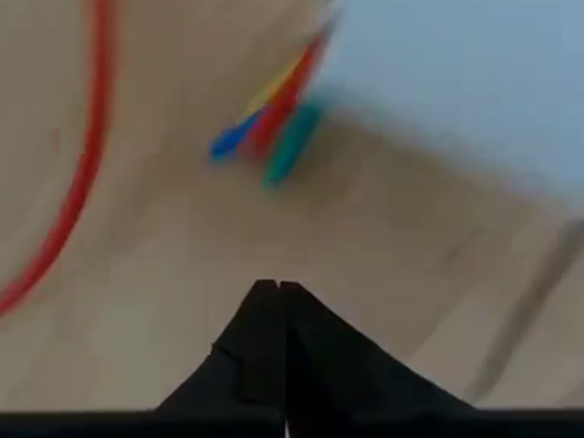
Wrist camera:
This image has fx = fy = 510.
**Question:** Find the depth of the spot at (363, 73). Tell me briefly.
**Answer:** From the viewpoint of this photo, the spot at (363, 73) is 12.2 centimetres away.

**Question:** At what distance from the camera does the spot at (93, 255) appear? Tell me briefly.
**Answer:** Looking through the camera, the spot at (93, 255) is about 12.9 centimetres away.

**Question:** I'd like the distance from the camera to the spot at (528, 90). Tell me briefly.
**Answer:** In camera coordinates, the spot at (528, 90) has a depth of 12.7 centimetres.

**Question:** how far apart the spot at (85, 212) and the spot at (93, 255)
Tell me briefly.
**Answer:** The distance separating the spot at (85, 212) and the spot at (93, 255) is roughly 1.2 centimetres.

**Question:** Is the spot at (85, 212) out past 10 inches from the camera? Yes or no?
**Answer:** no

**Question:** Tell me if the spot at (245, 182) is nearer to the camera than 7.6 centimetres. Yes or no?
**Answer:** no

